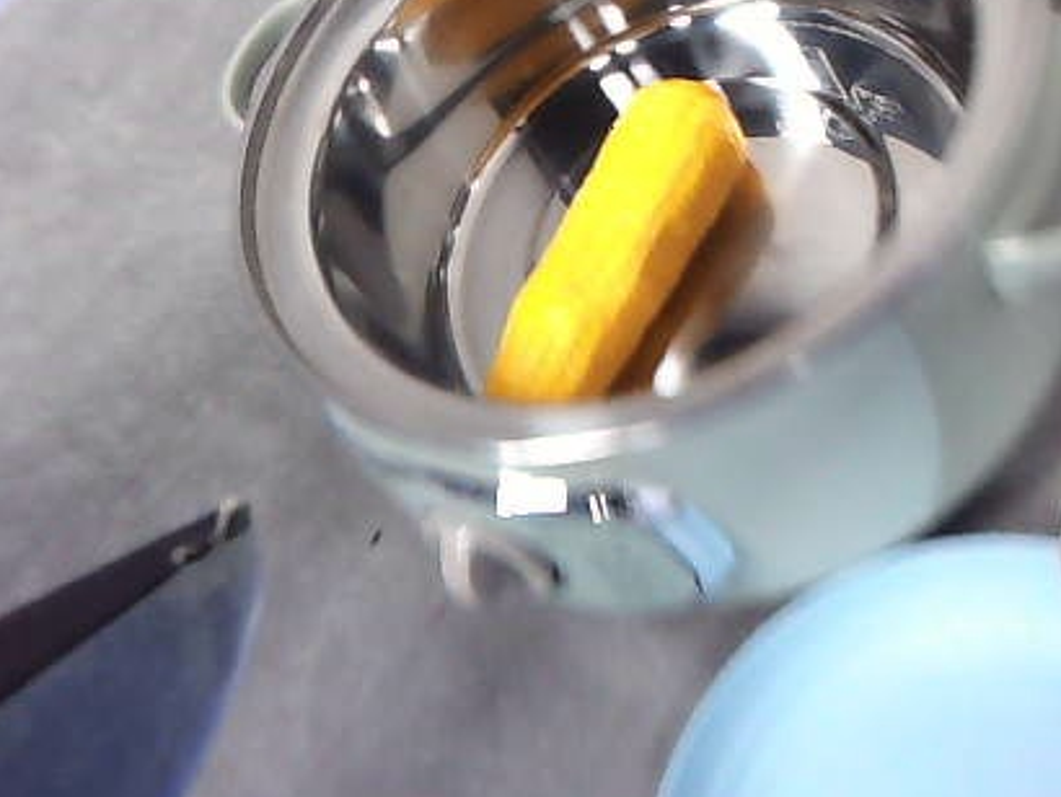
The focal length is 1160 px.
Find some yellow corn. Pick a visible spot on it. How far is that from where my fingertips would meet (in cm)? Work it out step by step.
Where the fingertips would meet: at (671, 534), depth ≈ 13.4 cm
Yellow corn: at (614, 236), depth ≈ 35.8 cm
Ahead = object depth - fingertip depth = 35.8 - 13.4 = 22.4 cm
Right of the fingertips ≈ -1.8 cm
Down from the fingertips ≈ -4.8 cm
Straight-line distance = sqrt(ahead^2 + right^2 + down^2) = sqrt(22.4^2 + (-1.8)^2 + (-4.8)^2) = 23.0 cm
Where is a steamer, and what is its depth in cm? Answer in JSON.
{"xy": [860, 443], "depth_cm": 29.2}
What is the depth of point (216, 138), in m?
0.59
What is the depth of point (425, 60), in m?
0.40
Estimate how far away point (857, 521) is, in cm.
32.1
